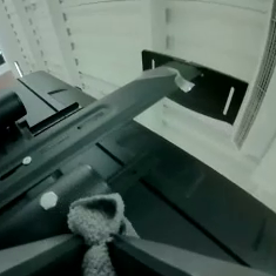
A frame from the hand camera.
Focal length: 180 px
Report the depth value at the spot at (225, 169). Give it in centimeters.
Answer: 191.8 cm
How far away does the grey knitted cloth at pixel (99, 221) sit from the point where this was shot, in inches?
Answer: 3.7 in
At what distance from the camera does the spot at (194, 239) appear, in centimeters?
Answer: 21.8 cm
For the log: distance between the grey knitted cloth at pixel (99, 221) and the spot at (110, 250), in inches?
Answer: 0.7 in
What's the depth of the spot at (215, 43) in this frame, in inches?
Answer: 50.9 in
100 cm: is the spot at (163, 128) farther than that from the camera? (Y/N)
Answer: Y
